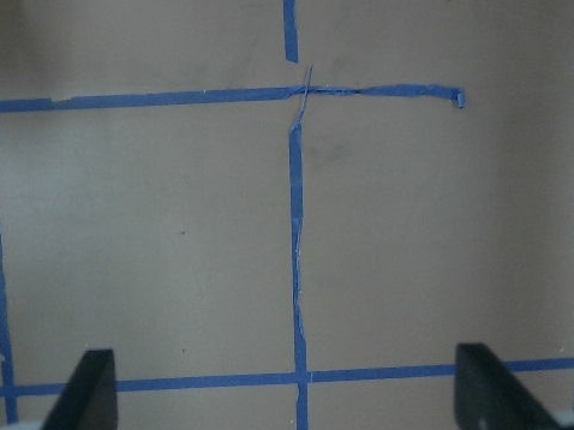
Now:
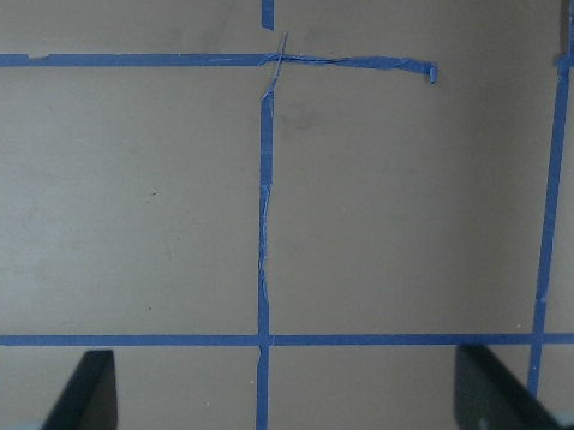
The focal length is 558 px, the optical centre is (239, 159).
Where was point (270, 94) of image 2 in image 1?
[298, 126]
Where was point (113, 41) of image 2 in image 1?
[137, 81]
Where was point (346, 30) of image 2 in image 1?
[371, 59]
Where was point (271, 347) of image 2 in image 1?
[310, 385]
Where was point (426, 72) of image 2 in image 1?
[454, 98]
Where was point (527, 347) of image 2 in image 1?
[572, 372]
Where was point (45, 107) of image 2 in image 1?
[70, 150]
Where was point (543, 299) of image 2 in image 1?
out of view
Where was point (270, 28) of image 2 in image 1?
[295, 61]
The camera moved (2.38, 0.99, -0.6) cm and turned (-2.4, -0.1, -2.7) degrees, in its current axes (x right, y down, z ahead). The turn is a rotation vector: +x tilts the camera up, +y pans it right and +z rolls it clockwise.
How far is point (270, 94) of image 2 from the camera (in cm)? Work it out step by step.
Match in image 1: (298, 126)
Lens distortion: small
With the camera's turn undone = (298, 126) rotated by (2.4, 0.1, 2.7) degrees = (301, 105)
Disparity in x = 301 − 270 = 31 px
Pixels from centre = 301 − 239 = 62 px
Depth = (focal length × move right − pixels from centre × move ahead) ÷ disparity = (558 × 2.38 − 62 × (-0.6)) ÷ 31 = (1328.04 − (-37.2)) ÷ 31 = 1365.24 ÷ 31 = 44.0 cm
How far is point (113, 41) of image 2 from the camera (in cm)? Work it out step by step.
Match in image 1: (137, 81)
Lens distortion: small
With the camera's turn undone = (137, 81) rotated by (2.4, 0.1, 2.7) degrees = (142, 52)
Disparity in x = 142 − 113 = 29 px
Pixels from centre = 142 − 239 = -97 px
Depth = (focal length × move right − pixels from centre × move ahead) ÷ disparity = (558 × 2.38 − (-97) × (-0.6)) ÷ 29 = (1328.04 − 58.2) ÷ 29 = 1269.84 ÷ 29 = 43.8 cm
